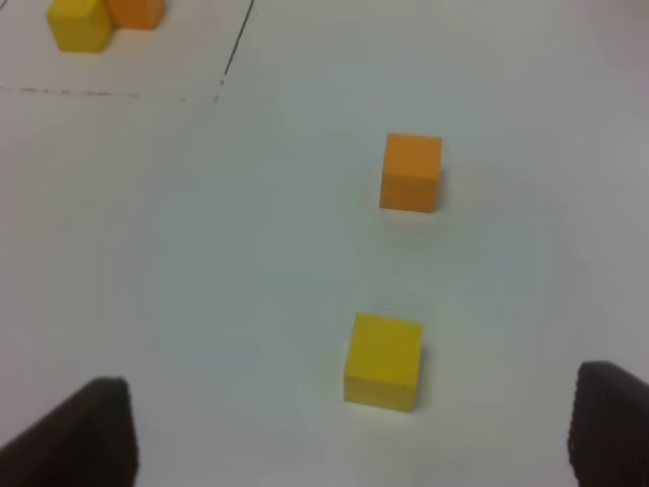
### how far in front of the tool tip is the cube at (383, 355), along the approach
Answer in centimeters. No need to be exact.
20cm

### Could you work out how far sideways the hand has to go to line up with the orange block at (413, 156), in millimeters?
right 70mm

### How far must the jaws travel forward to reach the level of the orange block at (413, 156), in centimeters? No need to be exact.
34cm

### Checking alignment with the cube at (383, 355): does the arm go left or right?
right

